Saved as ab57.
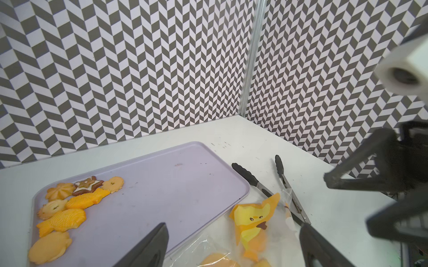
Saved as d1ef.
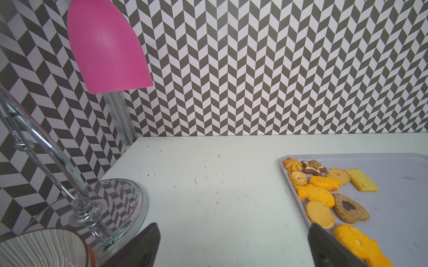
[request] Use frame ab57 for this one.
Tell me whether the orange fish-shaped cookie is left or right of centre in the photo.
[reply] Left.
